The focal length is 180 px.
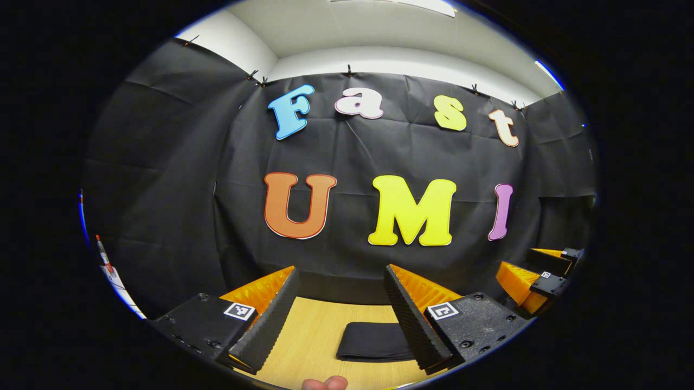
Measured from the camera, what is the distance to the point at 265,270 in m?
0.56

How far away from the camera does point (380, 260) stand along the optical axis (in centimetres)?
52.2

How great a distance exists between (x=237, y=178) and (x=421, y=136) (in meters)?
0.76

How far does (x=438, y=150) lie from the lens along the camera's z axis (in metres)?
0.57

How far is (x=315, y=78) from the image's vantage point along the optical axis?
699mm

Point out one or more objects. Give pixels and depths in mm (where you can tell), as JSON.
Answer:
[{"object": "black cloth wall", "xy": [379, 162], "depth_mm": 573}, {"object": "light wooden table", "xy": [314, 336]}, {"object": "jeans", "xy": [374, 342]}]

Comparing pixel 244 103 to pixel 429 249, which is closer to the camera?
pixel 429 249

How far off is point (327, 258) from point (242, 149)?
2.045ft

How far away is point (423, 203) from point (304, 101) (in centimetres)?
71.5

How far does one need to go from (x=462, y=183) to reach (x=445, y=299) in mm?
612

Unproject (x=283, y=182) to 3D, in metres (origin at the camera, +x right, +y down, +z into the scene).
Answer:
(-0.229, -0.065, 0.597)

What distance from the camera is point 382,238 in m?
0.53

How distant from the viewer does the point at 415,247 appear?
0.52m

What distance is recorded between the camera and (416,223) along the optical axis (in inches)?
20.71

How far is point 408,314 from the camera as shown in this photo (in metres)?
0.07

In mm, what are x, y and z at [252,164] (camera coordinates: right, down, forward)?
(-387, -159, 633)

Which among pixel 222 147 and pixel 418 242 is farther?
pixel 222 147
